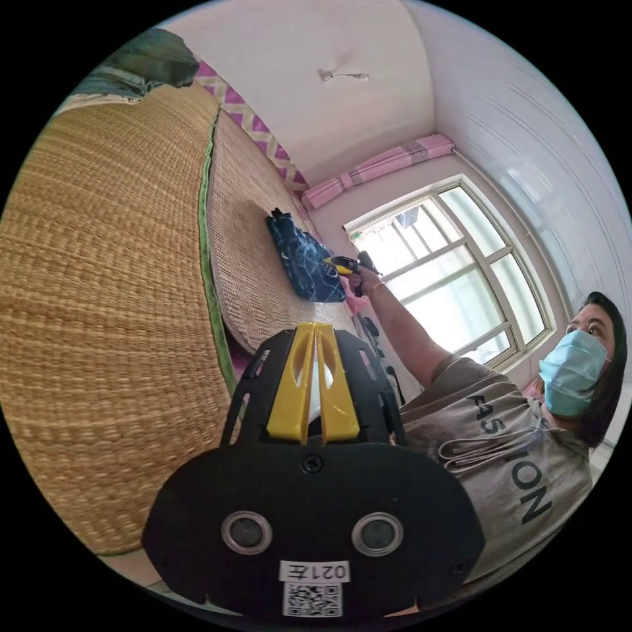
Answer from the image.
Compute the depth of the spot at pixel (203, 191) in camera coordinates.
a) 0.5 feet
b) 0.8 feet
b
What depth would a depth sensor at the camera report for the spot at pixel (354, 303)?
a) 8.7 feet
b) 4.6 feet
b
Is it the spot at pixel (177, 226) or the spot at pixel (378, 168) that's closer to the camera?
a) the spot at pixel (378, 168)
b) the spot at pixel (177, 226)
b
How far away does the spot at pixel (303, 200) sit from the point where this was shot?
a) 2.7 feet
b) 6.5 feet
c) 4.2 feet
b
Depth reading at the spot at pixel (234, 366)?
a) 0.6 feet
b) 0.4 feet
a
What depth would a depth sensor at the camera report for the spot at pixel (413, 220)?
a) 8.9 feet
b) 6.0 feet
b
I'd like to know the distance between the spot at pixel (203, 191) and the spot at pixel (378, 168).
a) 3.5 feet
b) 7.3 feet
b
